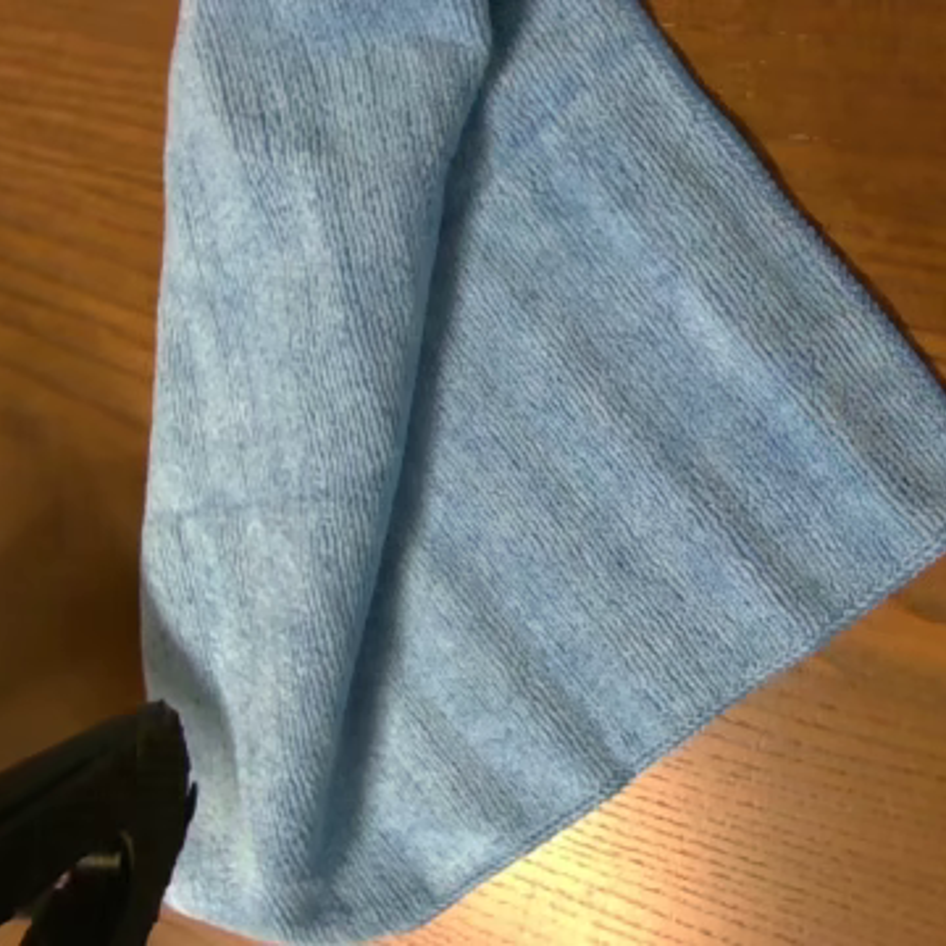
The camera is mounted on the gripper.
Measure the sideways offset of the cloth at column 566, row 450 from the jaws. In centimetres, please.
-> 0.8 centimeters left.
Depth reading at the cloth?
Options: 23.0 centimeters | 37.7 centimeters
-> 23.0 centimeters
